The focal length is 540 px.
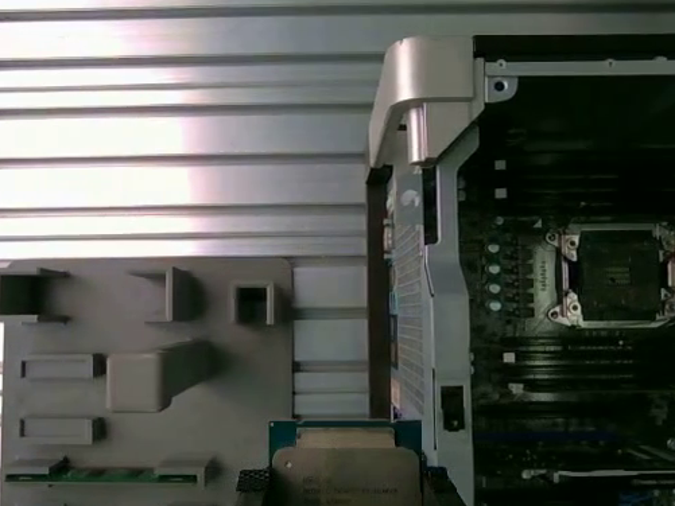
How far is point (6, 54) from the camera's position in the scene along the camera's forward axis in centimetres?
42.0

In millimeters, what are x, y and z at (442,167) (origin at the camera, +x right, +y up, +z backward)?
(50, 40, -259)

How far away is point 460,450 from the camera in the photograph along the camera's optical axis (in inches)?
9.05

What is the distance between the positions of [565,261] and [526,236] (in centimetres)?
3.4

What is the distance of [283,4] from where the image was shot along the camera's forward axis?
1.414ft

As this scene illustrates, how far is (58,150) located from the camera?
41.2 centimetres

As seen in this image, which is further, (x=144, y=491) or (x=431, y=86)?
(x=144, y=491)

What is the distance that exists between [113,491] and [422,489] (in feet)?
1.04

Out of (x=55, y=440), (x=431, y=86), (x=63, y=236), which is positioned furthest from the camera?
(x=63, y=236)

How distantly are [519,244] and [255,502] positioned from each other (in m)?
0.31

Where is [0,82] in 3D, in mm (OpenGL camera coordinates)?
(-268, 136, -418)

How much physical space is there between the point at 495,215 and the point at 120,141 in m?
0.29

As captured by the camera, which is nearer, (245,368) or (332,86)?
(245,368)

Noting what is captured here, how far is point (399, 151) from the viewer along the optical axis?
328 mm

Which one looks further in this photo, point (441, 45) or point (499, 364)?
point (499, 364)

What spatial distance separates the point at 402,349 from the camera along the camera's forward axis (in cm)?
32.6

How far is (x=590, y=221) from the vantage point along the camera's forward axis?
394 mm

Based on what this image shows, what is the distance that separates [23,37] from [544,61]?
0.39m

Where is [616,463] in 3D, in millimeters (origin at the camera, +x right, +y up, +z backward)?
(166, -126, -317)

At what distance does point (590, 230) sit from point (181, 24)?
349 mm

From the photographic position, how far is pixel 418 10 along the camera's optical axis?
434 mm

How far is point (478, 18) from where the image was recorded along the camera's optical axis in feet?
1.43

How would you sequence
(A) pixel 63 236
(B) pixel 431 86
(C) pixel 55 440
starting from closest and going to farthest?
(B) pixel 431 86
(C) pixel 55 440
(A) pixel 63 236
